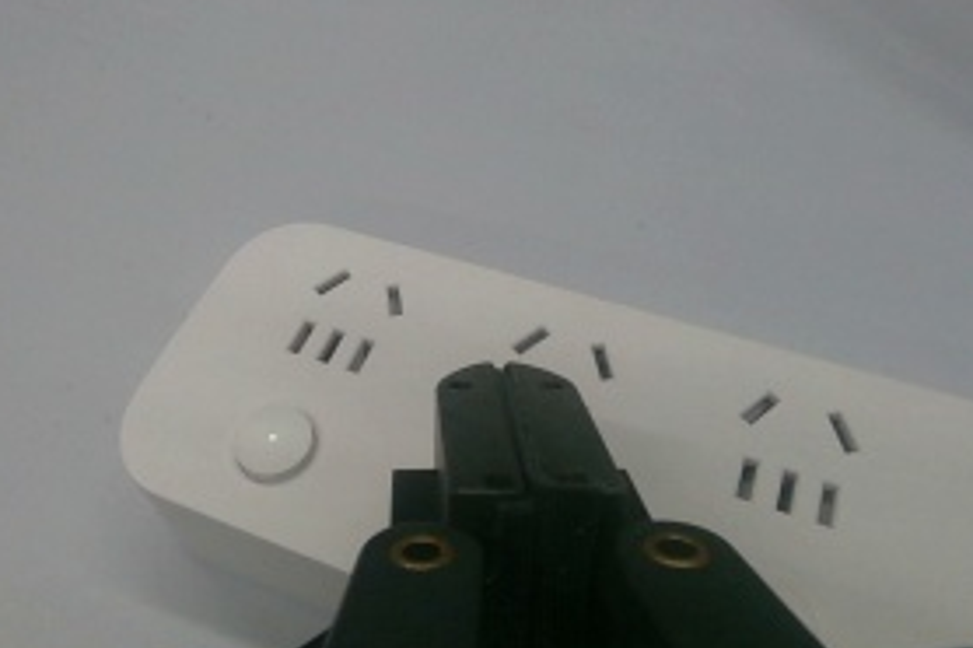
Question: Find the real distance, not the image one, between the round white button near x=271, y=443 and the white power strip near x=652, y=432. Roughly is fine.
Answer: Approx. 7 centimetres

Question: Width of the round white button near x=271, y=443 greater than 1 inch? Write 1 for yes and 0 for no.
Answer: 0

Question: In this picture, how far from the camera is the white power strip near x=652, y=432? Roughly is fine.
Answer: Approx. 13 centimetres

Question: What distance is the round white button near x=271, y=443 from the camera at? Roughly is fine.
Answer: Approx. 14 centimetres

